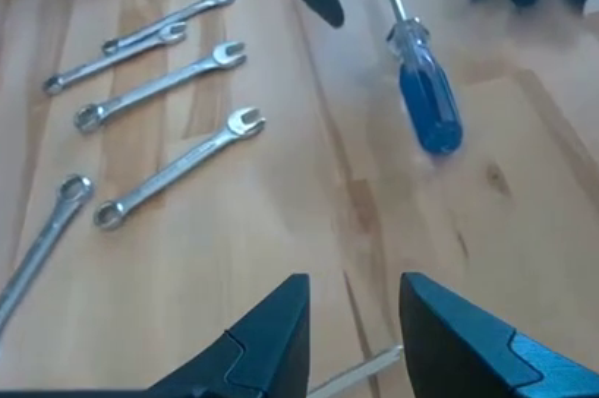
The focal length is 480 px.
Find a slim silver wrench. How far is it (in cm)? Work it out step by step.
Pixel: (227, 56)
Edges: (75, 125), (244, 47)
Apparent size = sqrt((244 - 75)**2 + (125 - 47)**2) = 186 px
True size ~ 12.3 cm
Distance from the camera = focal length * true size / apparent size = 480 * 12.3 / 186 = 31.7 cm
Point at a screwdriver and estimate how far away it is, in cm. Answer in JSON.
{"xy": [425, 91], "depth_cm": 25.2}
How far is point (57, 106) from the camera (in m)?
0.332
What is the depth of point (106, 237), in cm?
25.9
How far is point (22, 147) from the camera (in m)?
0.314
